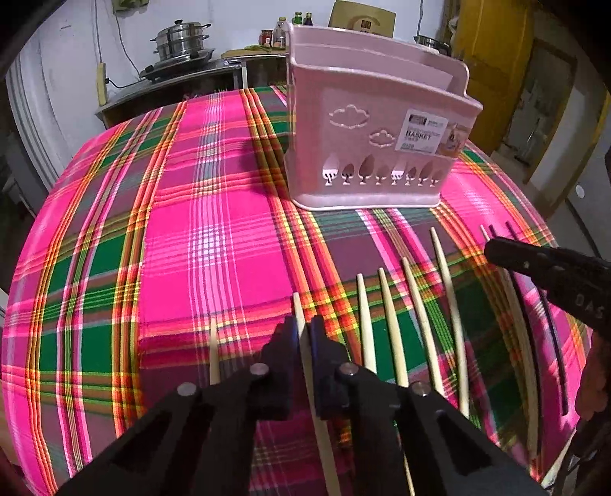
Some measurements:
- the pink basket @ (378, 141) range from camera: 13.8 centimetres.
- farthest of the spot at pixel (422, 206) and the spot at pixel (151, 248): The spot at pixel (422, 206).
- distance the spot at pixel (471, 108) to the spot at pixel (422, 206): 10.2 centimetres.
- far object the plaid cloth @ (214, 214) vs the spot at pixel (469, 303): The plaid cloth @ (214, 214).
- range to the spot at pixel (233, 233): 16.4 centimetres.
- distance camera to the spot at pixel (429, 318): 13.4 centimetres.
